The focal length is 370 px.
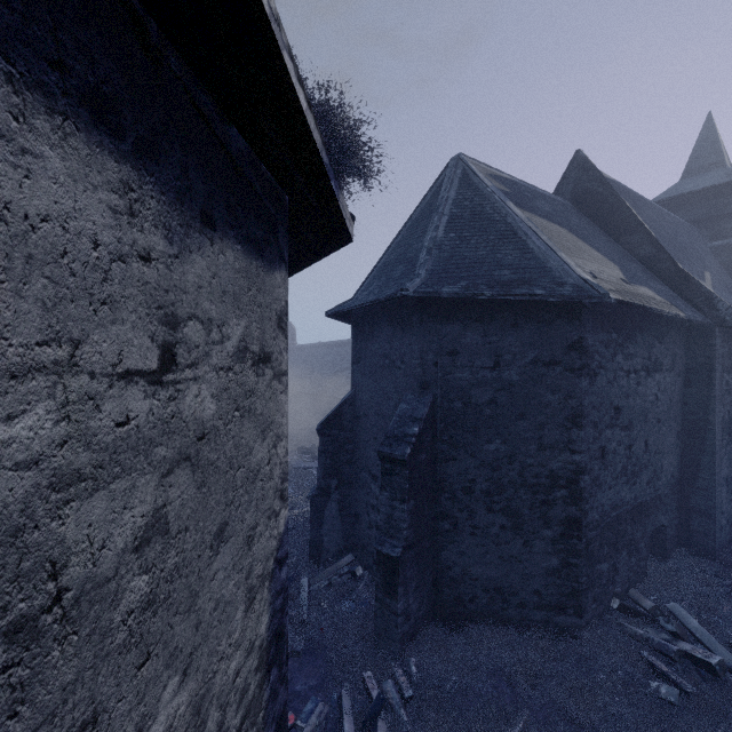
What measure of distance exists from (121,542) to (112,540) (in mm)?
55

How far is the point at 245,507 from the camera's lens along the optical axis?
2574 millimetres

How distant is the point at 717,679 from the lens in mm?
6531

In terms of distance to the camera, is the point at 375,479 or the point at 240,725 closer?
the point at 240,725

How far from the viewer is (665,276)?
1119 cm

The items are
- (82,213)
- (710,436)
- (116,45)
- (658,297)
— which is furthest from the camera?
(710,436)

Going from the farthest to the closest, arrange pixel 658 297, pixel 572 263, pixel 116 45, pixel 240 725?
pixel 658 297, pixel 572 263, pixel 240 725, pixel 116 45

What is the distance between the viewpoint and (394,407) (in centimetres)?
870

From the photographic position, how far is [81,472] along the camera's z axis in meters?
1.32

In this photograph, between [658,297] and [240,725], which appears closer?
[240,725]

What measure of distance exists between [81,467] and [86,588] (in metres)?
0.45

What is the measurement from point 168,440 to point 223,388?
0.56 m

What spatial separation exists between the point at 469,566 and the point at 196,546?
7.34 meters

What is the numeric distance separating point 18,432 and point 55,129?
1.00 m

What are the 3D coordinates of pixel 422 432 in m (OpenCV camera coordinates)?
(1.17, 1.38, 7.54)

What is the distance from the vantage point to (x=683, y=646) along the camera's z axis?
6855 millimetres

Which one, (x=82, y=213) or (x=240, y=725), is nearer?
(x=82, y=213)

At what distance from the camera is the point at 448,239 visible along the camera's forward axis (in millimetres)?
8508

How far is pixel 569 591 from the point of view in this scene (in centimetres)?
750

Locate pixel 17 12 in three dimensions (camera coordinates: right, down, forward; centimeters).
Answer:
(-105, -107, 111)

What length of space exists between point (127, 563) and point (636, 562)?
37.6 feet

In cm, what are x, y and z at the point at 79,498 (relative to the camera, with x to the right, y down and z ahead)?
(-102, 47, 131)

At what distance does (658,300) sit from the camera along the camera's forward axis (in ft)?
29.3
